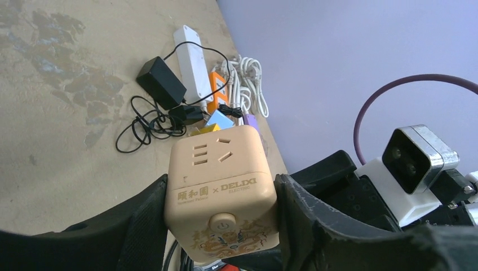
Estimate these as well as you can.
If the beige cube socket were moved to exactly where the black adapter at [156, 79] is, would it look smaller in the photo?
yes
With only the camera's flash as light, would the black adapter receive more flash light than the beige cube socket?
no
Which side should I shove the black adapter from, right or left, so it slides out of the frame across the more distant side edge?
left
If air were blown at the black adapter from the photo's middle outward, which way would the black adapter be pushed, left or right?
left
